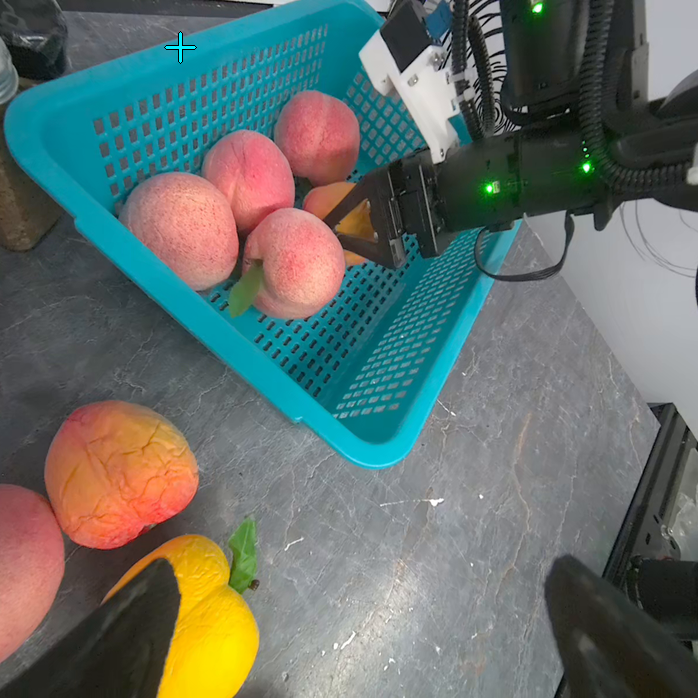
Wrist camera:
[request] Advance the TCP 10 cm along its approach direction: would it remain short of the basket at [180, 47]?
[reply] Yes.
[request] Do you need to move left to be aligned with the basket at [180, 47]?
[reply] Yes.
